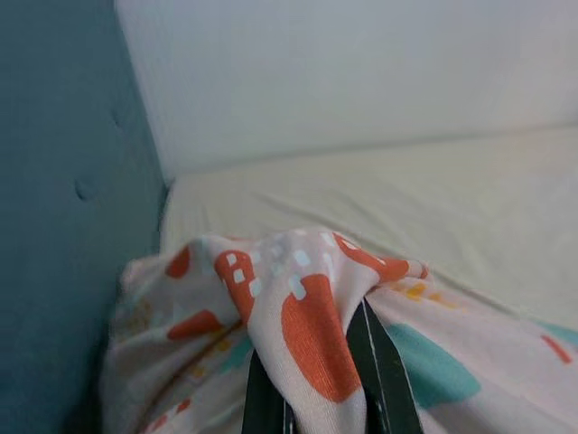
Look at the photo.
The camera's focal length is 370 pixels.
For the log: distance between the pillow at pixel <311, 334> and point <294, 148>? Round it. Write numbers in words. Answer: eighty-eight centimetres
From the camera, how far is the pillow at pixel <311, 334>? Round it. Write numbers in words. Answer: seven centimetres
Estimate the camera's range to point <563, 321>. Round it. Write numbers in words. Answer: fifty-two centimetres
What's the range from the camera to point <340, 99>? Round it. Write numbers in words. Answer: eighty-eight centimetres
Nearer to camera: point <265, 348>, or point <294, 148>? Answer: point <265, 348>
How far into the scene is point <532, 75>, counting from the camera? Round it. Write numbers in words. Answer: ninety-three centimetres
